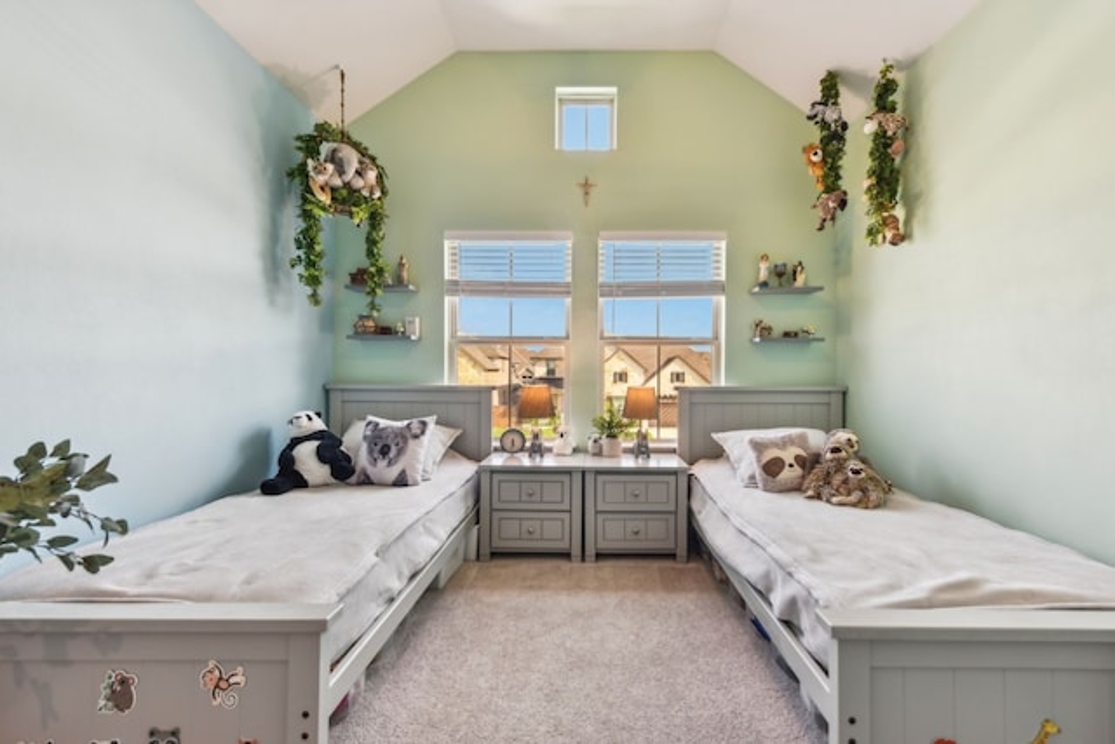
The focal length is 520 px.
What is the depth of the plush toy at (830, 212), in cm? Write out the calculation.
Edge pixels: (823, 192), (822, 230)
Real size ≈ 23.0 cm
Size in the image = sqrt((823 - 822)^2 + (230 - 192)^2) = 38 px
Distance = focal length * real size / size in the image = 520 * 23.0 / 38 = 314.7 cm
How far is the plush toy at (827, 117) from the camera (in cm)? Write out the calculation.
Edge pixels: (805, 117), (844, 118)
Real size ≈ 23.0 cm
Size in the image = sqrt((844 - 805)^2 + (118 - 117)^2) = 39 px
Distance = focal length * real size / size in the image = 520 * 23.0 / 39 = 306.7 cm
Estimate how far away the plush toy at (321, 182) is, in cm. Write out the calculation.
Edge pixels: (326, 163), (324, 205)
Real size ≈ 23.0 cm
Size in the image = sqrt((326 - 324)^2 + (205 - 163)^2) = 42 px
Distance = focal length * real size / size in the image = 520 * 23.0 / 42 = 284.8 cm
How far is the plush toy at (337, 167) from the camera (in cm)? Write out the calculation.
Edge pixels: (337, 142), (337, 187)
Real size ≈ 25.4 cm
Size in the image = 187 - 142 = 45 px
Distance = focal length * real size / size in the image = 520 * 25.4 / 45 = 293.5 cm
